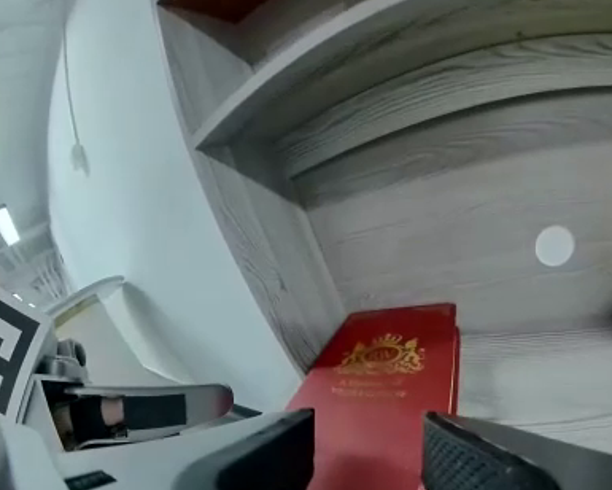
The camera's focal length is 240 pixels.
The spot at pixel <533, 357> — depth in centimetres?
Approx. 16.9 centimeters
Can you tell me which is farther away, the book at pixel <388, 385> or the spot at pixel <301, 209>?
The spot at pixel <301, 209>
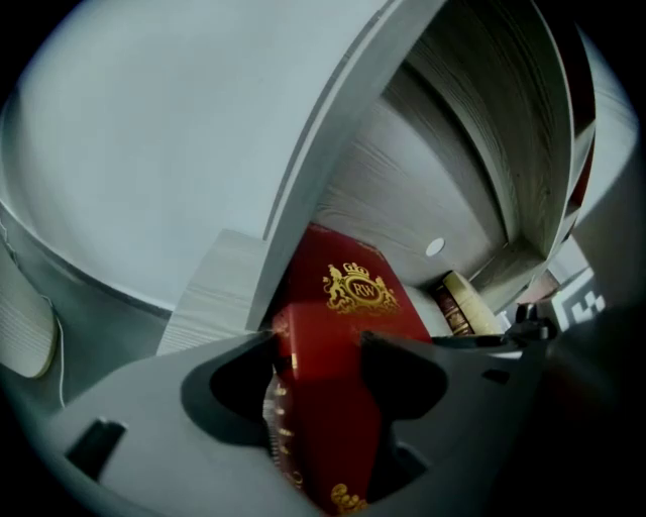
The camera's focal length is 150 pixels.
The book at pixel <349, 293> — depth in centimetres?
Approx. 13.7 centimeters
Can you tell me which is farther away, the spot at pixel <309, 365> or the spot at pixel <414, 141>?
The spot at pixel <414, 141>
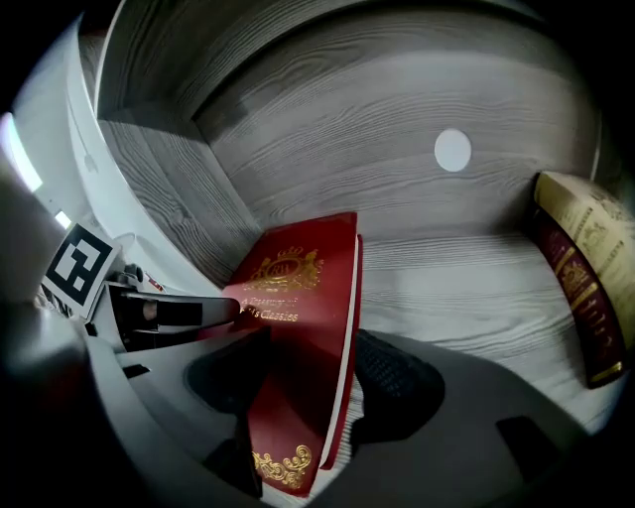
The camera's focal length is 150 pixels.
The book at pixel <297, 277> — depth in centimetres?
Approx. 13.2 centimeters
Can you tell me which is farther away, the spot at pixel <307, 301> or the spot at pixel <253, 131>?
The spot at pixel <253, 131>
